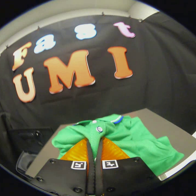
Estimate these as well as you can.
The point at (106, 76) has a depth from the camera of 712 mm.
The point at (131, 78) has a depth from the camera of 737 mm.
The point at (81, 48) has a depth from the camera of 656 mm.
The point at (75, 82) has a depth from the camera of 689 mm.
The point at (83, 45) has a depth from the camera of 655 mm.
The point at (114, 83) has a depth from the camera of 729 mm.
